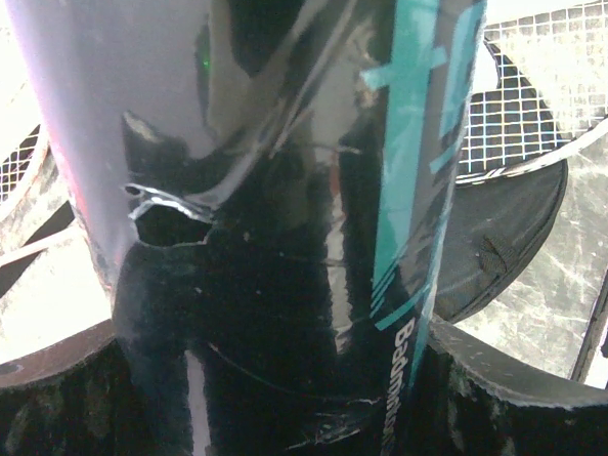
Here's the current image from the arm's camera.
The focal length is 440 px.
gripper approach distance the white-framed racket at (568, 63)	0.182 metres
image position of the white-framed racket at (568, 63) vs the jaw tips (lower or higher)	higher
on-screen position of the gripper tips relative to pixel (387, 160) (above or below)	below
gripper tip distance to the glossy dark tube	0.102 metres
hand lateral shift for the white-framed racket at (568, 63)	right: 0.170 metres
